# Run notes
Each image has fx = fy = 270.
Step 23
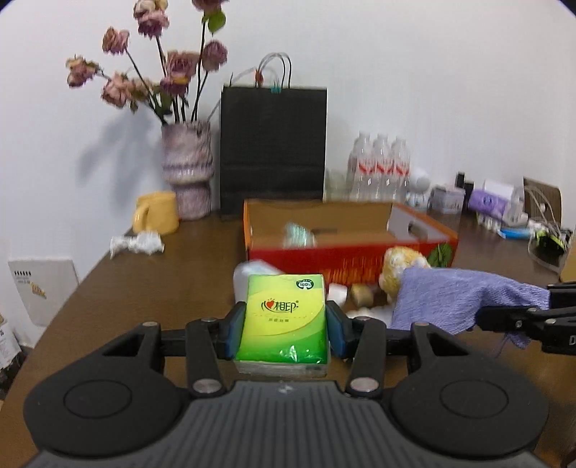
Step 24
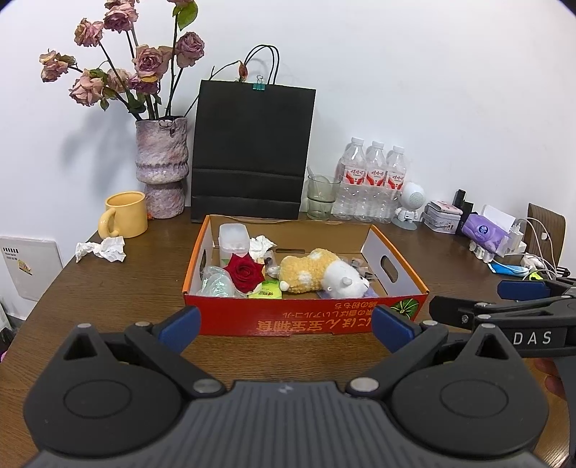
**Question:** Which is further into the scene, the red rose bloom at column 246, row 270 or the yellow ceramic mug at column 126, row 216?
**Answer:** the yellow ceramic mug

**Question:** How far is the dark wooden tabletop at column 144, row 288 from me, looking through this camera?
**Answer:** 39 cm

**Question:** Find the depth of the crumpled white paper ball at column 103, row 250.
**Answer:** 44 cm

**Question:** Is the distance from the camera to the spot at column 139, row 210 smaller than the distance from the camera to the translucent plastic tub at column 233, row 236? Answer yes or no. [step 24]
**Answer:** no

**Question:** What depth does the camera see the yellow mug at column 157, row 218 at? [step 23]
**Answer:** 53 cm

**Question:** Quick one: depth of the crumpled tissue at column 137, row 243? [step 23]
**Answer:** 46 cm

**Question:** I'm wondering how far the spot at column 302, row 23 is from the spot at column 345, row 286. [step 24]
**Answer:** 63 cm

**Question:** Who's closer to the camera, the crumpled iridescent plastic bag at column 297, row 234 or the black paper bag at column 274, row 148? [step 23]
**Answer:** the crumpled iridescent plastic bag

